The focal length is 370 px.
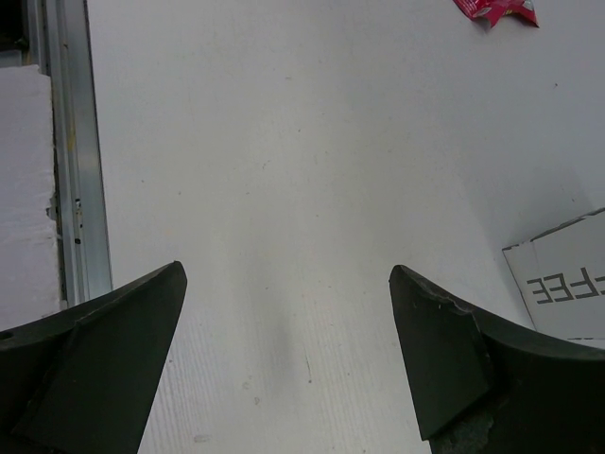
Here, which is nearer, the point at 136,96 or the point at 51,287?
the point at 51,287

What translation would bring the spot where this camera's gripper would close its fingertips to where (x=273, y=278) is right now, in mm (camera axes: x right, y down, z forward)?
(-21, 26, 195)

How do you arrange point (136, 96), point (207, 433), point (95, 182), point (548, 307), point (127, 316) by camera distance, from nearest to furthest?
1. point (127, 316)
2. point (207, 433)
3. point (548, 307)
4. point (95, 182)
5. point (136, 96)

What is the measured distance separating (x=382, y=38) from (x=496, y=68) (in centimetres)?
14.5

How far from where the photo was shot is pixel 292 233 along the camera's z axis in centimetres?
35.9

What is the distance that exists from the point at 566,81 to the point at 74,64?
577mm

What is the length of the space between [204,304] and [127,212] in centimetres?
11.5

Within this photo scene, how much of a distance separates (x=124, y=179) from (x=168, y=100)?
0.097 metres

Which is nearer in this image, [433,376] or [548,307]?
[433,376]

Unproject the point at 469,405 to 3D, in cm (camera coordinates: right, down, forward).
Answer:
(3.7, 3.9, 8.2)

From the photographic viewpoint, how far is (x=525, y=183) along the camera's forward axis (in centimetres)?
40.4

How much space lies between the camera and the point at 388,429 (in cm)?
31.7

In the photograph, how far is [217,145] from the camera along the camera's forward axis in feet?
1.237

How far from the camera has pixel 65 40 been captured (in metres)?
0.405

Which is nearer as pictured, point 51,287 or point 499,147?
point 51,287

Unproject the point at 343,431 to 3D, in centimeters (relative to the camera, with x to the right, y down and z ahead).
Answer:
(3.5, 16.9, 31.2)

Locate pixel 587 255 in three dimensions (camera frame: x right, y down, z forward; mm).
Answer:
(219, 18, 282)

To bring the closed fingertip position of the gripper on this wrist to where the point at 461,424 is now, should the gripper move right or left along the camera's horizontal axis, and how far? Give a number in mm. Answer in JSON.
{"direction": "right", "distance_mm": 44}

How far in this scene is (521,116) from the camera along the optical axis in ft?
1.413

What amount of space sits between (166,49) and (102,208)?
0.191 m

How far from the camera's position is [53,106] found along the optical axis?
1.227 ft

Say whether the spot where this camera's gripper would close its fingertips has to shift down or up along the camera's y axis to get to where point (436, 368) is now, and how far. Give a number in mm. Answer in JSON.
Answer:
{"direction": "down", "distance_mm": 21}

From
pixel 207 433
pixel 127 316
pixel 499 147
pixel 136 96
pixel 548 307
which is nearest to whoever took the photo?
pixel 127 316

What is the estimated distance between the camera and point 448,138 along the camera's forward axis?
41.0cm

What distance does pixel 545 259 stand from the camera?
0.322 meters

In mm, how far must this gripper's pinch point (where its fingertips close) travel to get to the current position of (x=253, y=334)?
196

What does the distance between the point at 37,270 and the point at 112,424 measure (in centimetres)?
29.1
